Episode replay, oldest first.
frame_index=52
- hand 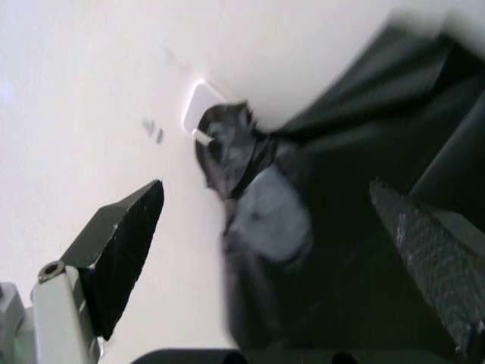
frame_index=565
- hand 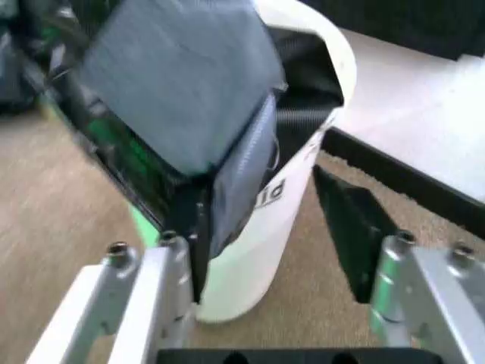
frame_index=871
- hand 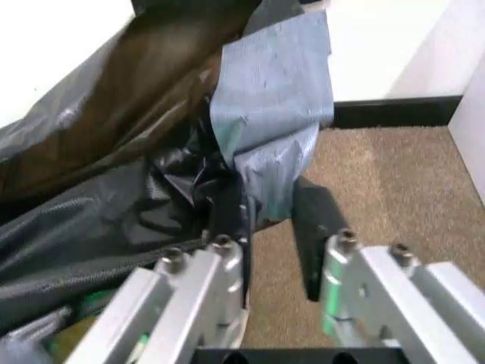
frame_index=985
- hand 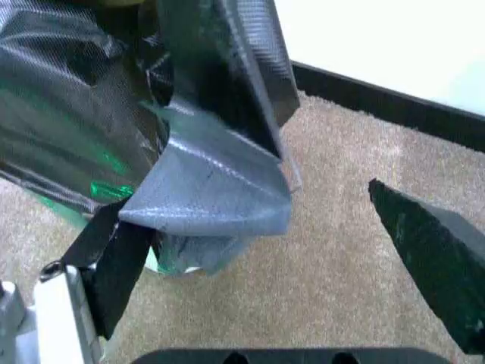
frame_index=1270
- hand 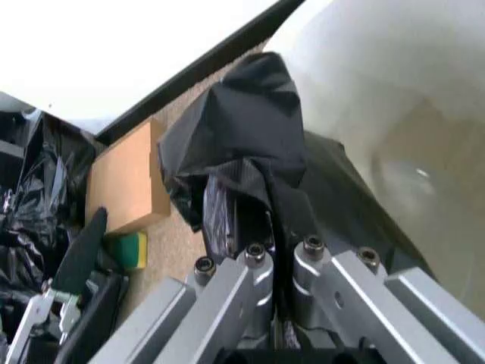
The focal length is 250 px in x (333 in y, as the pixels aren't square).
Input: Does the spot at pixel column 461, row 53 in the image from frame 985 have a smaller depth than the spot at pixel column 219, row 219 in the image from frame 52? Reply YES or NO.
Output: NO
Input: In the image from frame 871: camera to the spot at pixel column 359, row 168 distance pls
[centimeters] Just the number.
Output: 48
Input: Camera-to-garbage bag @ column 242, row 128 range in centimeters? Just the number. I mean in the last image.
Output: 13
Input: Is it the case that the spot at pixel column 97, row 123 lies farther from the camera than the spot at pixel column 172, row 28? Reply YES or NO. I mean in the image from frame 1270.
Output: YES
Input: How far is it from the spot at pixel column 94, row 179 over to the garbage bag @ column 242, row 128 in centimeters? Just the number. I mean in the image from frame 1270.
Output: 72
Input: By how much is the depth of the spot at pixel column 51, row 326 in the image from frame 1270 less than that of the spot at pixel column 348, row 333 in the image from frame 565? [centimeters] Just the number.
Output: 16
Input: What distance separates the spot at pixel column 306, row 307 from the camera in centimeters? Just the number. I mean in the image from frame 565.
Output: 37
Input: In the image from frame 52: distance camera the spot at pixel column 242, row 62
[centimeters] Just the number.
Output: 25
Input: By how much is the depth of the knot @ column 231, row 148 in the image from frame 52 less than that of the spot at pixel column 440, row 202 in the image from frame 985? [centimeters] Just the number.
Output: 18
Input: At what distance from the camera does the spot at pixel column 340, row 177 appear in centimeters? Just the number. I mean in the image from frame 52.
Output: 21
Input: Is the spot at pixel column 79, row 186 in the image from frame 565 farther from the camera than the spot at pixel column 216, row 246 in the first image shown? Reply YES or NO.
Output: YES
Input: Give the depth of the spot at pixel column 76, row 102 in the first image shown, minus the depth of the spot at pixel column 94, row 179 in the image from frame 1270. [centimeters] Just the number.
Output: -39
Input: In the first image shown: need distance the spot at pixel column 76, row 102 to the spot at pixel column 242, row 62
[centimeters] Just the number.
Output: 23
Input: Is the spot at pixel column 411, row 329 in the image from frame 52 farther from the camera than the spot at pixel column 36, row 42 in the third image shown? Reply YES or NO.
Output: NO
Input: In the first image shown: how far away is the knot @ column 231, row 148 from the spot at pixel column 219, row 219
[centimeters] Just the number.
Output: 10
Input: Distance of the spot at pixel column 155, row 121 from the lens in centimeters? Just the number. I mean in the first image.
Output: 30
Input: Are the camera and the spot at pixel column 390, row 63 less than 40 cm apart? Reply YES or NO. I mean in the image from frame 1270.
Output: YES
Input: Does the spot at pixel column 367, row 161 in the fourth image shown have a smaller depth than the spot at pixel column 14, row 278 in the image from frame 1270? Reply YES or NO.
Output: YES
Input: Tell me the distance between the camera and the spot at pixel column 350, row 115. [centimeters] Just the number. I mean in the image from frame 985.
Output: 52
